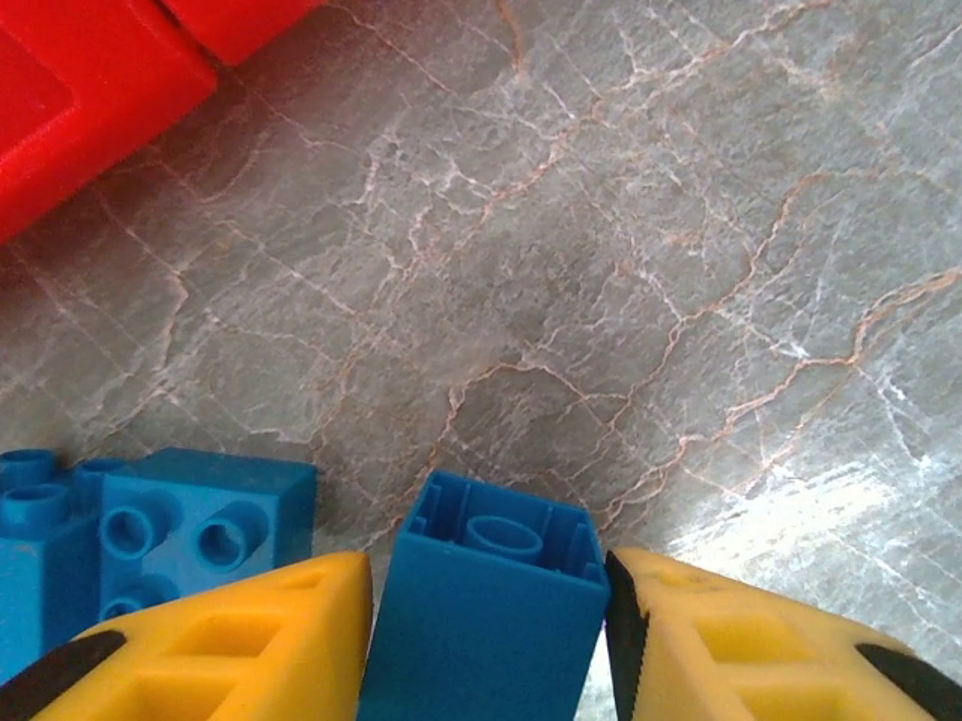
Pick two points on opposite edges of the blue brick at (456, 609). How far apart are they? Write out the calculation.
True size ≈ 3.0 cm
Edge pixels: (383, 591), (593, 644)
Apparent size = sqrt((593 - 383)^2 + (644 - 591)^2) = 217 px
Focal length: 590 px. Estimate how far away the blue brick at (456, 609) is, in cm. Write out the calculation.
Depth = focal length * true size / apparent size = 590 * 3.0 / 217 = 8.2 cm
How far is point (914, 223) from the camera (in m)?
0.103
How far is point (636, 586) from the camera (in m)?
0.076
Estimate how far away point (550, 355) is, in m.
0.111
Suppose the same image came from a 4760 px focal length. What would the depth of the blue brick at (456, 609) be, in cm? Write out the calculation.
Depth = focal length * true size / apparent size = 4760 * 3.0 / 217 = 65.8 cm
